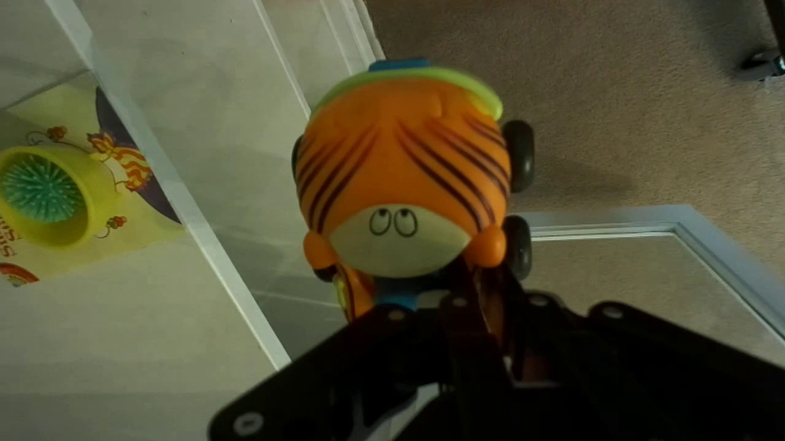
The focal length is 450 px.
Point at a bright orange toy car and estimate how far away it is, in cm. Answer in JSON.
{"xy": [409, 167], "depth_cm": 13.9}
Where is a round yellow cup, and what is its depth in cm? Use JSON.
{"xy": [61, 234], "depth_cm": 25.4}
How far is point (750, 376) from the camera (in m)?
0.10
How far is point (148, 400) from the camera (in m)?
0.35
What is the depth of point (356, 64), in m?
0.78
